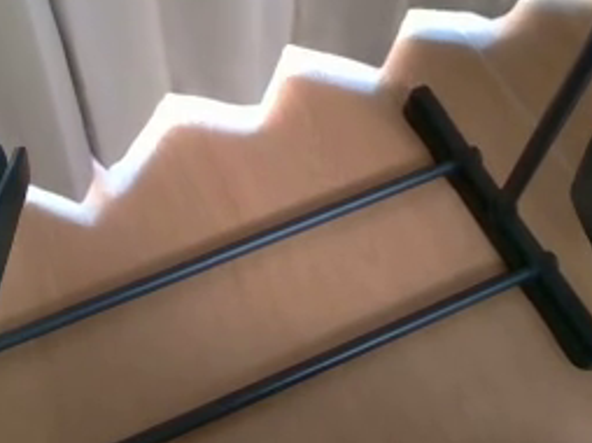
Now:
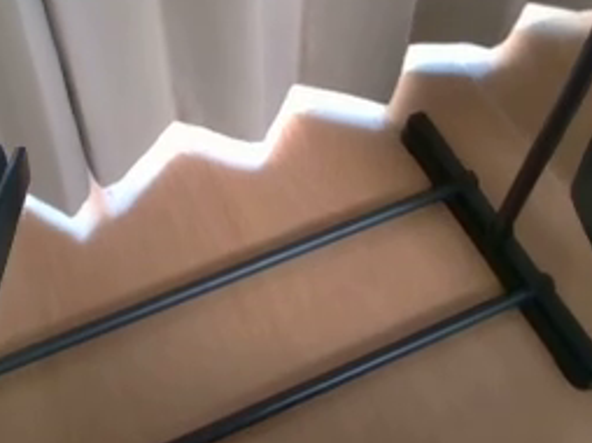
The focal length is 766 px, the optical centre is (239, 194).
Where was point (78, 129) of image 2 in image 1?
[72, 104]
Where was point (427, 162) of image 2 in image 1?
[429, 136]
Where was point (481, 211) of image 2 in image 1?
[484, 187]
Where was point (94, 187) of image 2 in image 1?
[95, 168]
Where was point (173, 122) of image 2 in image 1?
[168, 93]
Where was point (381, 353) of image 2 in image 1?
[380, 332]
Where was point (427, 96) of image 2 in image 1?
[427, 65]
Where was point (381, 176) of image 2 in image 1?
[379, 144]
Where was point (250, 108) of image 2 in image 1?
[246, 75]
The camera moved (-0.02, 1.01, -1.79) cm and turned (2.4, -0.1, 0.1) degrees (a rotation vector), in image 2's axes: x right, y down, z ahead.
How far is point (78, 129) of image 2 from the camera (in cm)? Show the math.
Same point in image 1: (72, 104)
Lens distortion: small
Without the rotation = (72, 104) rotated by (-2.4, 0.1, -0.1) degrees = (74, 137)
Disparity in y = 137 - 129 = 8 px, too small to triangulate
Depth by eye ≈ 85.9 cm
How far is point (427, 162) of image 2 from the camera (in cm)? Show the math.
Same point in image 1: (429, 136)
Lens distortion: small
Without the rotation = (429, 136) rotated by (-2.4, 0.1, -0.1) degrees = (430, 168)
Disparity in y = 168 - 162 = 6 px, too small to triangulate
Depth by eye ≈ 102.7 cm
